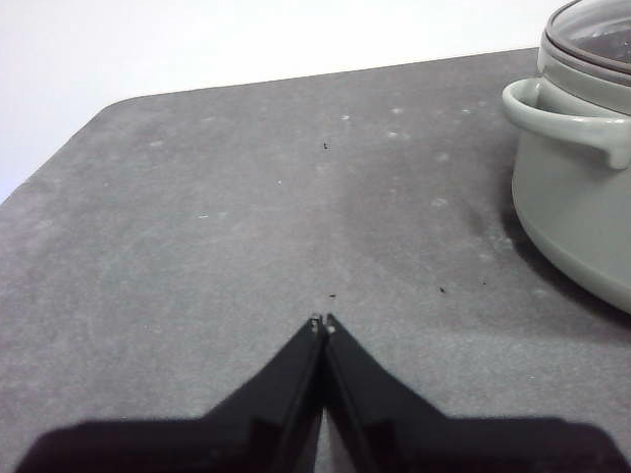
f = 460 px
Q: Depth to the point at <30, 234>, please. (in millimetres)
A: 431
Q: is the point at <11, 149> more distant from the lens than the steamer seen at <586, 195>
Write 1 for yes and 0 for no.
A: 1
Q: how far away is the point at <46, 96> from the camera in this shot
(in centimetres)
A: 73.8
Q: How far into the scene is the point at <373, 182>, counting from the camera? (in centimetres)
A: 42.8
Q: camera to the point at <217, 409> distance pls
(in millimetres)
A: 83
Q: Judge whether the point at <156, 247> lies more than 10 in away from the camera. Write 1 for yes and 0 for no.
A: 1
